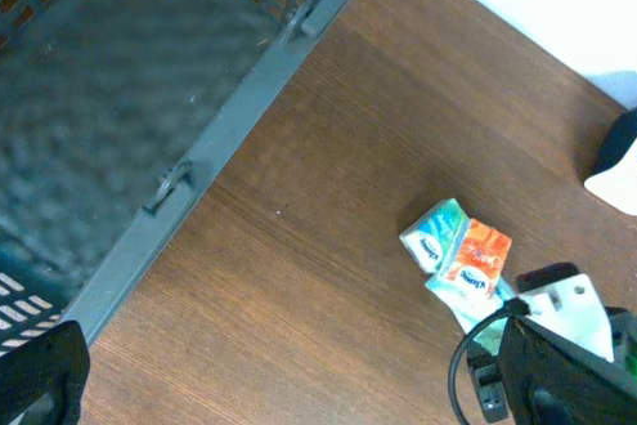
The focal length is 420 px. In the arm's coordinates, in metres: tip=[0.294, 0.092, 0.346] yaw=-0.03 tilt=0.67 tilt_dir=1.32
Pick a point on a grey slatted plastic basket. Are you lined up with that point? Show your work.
Grey slatted plastic basket: at (77, 133)
Spot straight below the gripper: (238, 289)
Error right in the image: about -0.165 m
Error up in the image: about 0.152 m
Image right, in the arm's axes = (cos(yaw), sin(yaw)) = (cos(-0.03), sin(-0.03)) = (1.000, -0.030)
Image up, in the arm's axes = (-sin(yaw), cos(yaw)) = (0.030, 1.000)
Move = error right * image right + error up * image up = -0.165 * (1.000, -0.030) + 0.152 * (0.030, 1.000) = (-0.160, 0.157) m
Target = tip + move = (0.294, 0.092) + (-0.160, 0.157) = (0.134, 0.249) m
Length of the move = sqrt((-0.160)^2 + 0.157^2) = 0.224 m
Lined up (within 0.02 m)? 0.224 >= 0.02, so no
